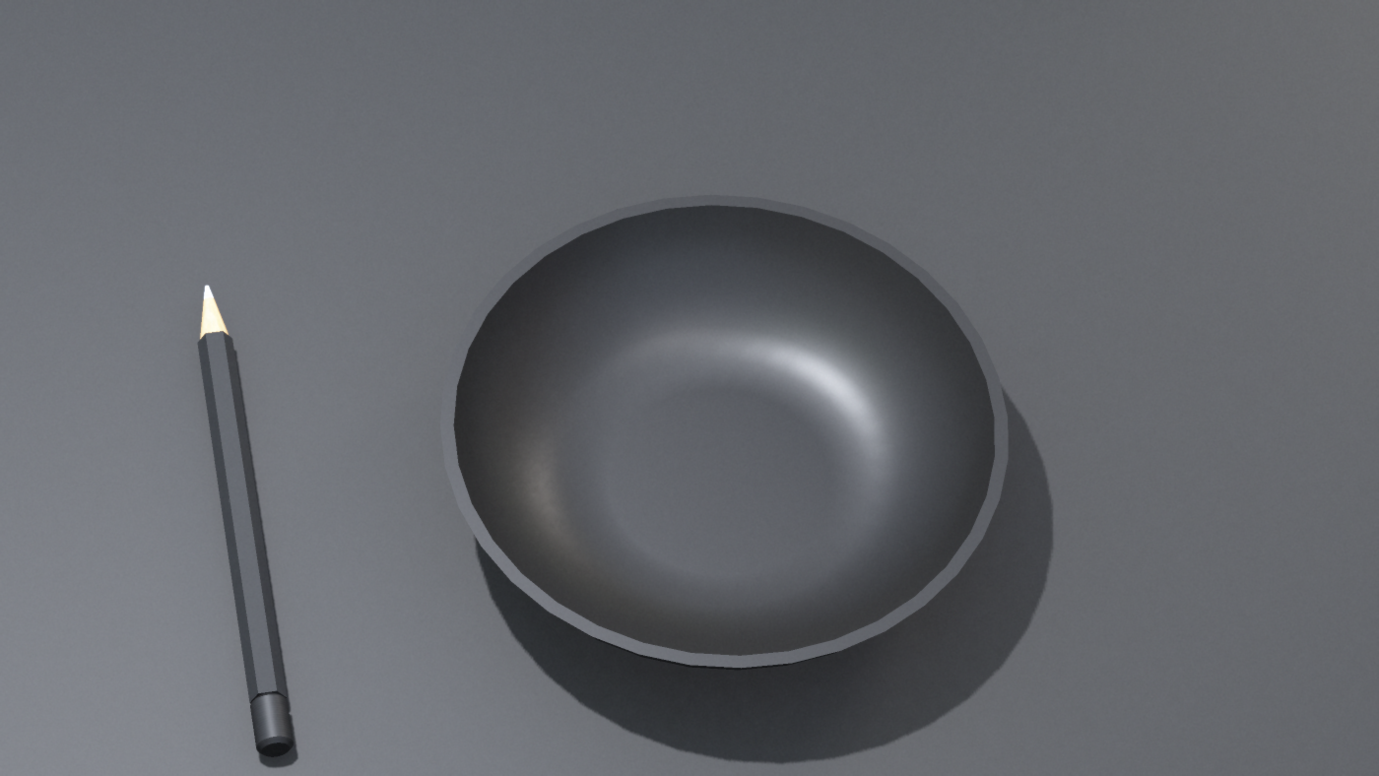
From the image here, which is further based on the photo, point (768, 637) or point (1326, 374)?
point (1326, 374)

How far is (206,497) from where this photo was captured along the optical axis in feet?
2.934

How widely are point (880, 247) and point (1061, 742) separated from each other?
4.83 inches

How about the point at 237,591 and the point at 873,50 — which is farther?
the point at 873,50

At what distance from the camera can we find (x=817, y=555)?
0.888m

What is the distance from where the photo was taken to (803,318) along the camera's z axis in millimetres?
918

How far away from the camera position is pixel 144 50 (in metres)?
0.966

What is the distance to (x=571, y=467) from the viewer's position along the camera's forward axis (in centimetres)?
89.9

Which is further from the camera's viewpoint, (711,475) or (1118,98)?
(1118,98)

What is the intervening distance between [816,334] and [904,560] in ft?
0.215

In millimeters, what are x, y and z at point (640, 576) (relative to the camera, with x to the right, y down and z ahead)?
(-11, 42, 883)

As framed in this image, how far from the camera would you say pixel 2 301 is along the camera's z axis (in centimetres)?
92.2

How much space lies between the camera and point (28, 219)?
0.936 m

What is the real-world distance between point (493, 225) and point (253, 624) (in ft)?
0.417

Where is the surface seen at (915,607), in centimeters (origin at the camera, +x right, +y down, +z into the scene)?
(4.9, 4.7, 85.4)

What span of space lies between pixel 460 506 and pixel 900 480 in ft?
0.341

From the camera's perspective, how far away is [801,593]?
88.2cm
